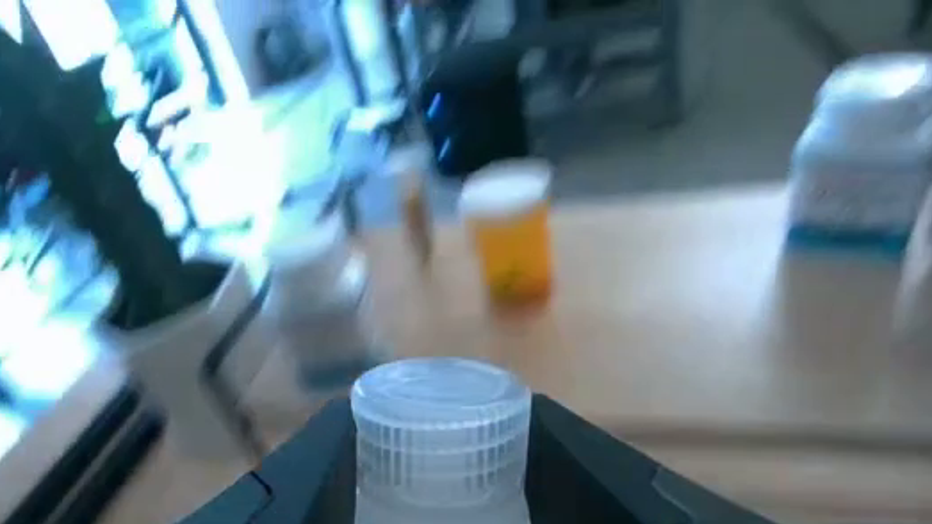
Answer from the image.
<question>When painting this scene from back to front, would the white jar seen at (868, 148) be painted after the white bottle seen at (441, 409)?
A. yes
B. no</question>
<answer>B. no</answer>
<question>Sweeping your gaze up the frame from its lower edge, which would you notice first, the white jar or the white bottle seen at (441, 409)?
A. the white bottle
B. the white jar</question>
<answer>A. the white bottle</answer>
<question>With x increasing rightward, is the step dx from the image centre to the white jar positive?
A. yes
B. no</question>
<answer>A. yes</answer>
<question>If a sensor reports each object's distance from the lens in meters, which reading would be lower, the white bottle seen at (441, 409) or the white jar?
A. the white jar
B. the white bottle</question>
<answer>B. the white bottle</answer>
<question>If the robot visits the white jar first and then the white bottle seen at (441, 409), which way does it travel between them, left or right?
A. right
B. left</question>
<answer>B. left</answer>
